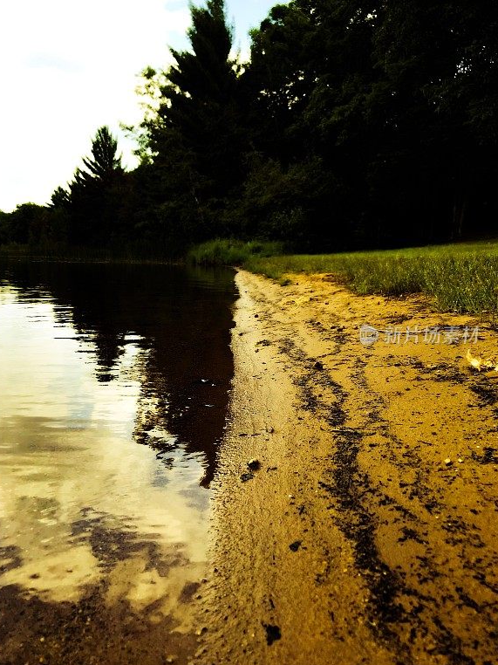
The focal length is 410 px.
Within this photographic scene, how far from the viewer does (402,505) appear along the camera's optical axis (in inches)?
63.0

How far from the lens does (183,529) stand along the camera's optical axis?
1.64 meters

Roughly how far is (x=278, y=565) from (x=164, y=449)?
1138mm

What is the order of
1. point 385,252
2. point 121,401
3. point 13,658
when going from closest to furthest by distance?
point 13,658
point 121,401
point 385,252

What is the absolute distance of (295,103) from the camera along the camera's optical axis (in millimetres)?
31197

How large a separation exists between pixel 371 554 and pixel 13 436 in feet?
7.11

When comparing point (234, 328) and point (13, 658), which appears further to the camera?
point (234, 328)

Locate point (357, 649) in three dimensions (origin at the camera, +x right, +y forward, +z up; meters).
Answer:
(0.28, 1.06, -0.83)

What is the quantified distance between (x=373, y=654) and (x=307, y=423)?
1.46 m

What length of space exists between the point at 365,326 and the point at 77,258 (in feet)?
114

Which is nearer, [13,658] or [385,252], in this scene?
[13,658]

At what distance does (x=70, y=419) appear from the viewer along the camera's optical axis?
2790mm

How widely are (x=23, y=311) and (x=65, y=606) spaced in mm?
7298

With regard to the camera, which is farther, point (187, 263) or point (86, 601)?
point (187, 263)

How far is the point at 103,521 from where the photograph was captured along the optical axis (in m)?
1.66

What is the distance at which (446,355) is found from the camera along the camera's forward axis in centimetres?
310

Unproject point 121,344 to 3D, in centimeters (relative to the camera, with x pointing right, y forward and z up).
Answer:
(-159, 509, -15)

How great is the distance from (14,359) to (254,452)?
331cm

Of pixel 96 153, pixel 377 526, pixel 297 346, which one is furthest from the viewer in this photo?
pixel 96 153

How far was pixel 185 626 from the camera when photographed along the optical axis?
1.18 metres

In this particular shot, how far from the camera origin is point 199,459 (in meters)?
2.25

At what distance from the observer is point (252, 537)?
61.1 inches

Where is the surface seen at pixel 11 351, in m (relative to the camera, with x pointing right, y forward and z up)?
(-2.72, 4.66, -0.21)
